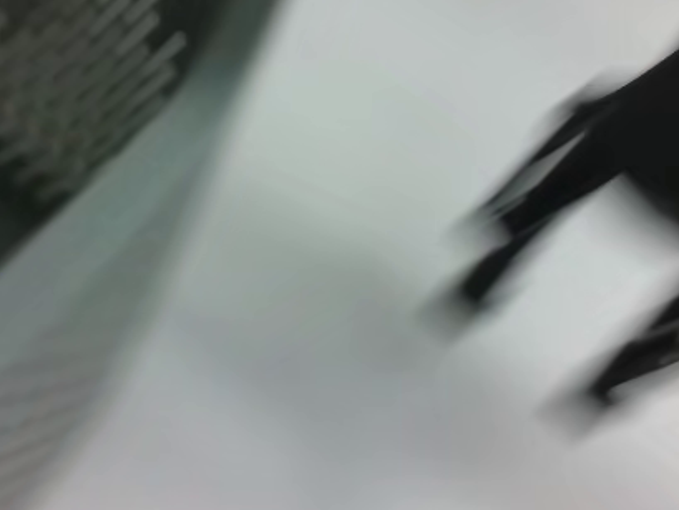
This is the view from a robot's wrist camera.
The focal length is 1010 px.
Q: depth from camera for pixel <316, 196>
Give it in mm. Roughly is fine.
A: 467 mm.
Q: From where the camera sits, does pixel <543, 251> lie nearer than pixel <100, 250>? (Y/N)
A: N.
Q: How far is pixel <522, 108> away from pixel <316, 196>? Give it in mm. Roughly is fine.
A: 174 mm.
